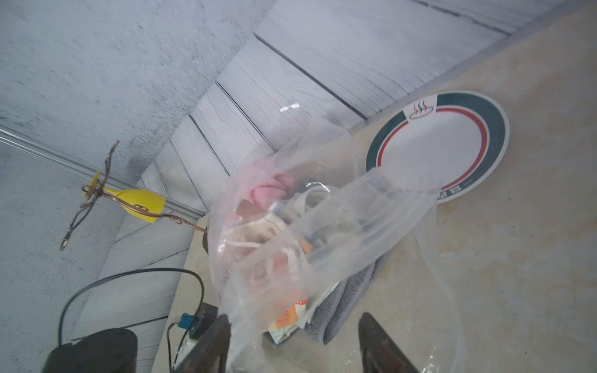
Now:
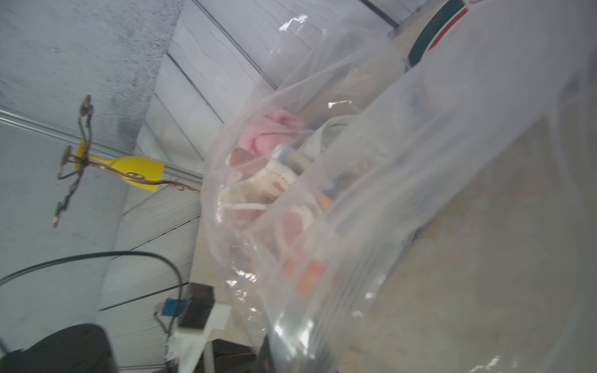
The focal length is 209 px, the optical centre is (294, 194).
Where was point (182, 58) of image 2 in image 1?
[200, 118]
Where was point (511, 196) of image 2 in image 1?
[431, 252]
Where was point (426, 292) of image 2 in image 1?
[378, 322]
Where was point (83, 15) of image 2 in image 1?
[129, 84]
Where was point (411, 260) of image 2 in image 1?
[369, 296]
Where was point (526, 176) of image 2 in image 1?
[439, 239]
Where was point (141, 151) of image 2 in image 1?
[143, 184]
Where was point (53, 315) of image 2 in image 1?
[24, 343]
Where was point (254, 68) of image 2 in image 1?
[257, 132]
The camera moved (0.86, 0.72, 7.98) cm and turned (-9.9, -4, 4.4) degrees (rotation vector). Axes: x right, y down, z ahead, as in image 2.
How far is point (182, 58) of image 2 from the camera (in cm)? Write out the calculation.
Match in image 1: (200, 118)
Lens distortion: small, but non-square pixels can throw off triangulation
Estimated depth ~ 40.8 cm
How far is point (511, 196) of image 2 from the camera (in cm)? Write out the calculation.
Match in image 1: (431, 252)
Lens distortion: small
With the camera's turn undone = (431, 252) rotated by (9.9, 4, -4.4) degrees = (451, 205)
Disparity in x = 451 - 511 = -60 px
Pixels from centre = 451 - 294 = 157 px
Depth = (focal length * move right - pixels from centre * move ahead) / disparity = (209 * 0.86 - 157 * 7.98) / (-60) = (179.74 - 1252.86) / (-60) = -1073.12 / (-60) = 17.9 cm
